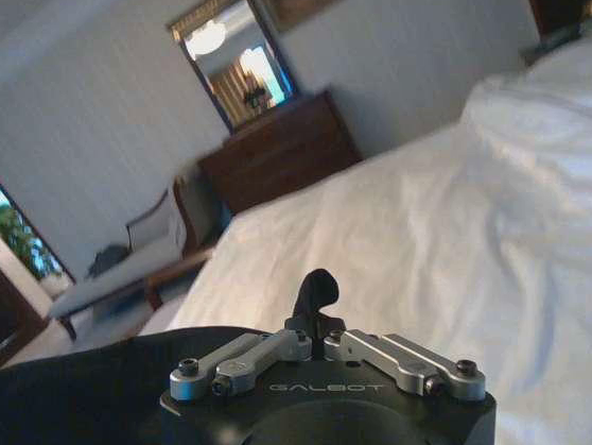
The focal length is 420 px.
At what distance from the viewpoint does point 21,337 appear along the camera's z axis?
4436 millimetres

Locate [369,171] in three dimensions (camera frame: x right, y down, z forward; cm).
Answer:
(27.1, -18.7, 153.8)

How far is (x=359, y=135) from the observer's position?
3.572 metres

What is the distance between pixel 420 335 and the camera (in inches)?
25.01

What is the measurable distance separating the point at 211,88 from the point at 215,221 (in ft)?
3.672

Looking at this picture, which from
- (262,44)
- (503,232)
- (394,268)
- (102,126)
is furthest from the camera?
(102,126)

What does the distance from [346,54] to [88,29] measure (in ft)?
7.048

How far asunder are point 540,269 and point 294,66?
3.121 meters

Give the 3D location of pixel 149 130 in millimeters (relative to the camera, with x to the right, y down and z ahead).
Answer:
(-1319, -829, 3725)

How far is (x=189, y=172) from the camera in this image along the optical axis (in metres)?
3.168

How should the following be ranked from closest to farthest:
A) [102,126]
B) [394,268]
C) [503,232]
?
[503,232]
[394,268]
[102,126]

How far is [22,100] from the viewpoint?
3726mm

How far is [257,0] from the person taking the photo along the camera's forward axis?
3243 mm

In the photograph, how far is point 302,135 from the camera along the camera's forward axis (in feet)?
10.207

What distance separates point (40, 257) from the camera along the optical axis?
513.0cm

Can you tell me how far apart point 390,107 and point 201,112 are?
162.0cm

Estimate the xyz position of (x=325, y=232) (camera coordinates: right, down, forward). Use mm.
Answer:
(83, 28, 1185)

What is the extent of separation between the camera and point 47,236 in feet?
13.950

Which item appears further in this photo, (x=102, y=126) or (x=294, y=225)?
(x=102, y=126)

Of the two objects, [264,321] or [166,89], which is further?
[166,89]

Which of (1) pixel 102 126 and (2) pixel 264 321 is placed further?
(1) pixel 102 126

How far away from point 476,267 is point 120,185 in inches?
151.45

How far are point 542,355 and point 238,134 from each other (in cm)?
292.9
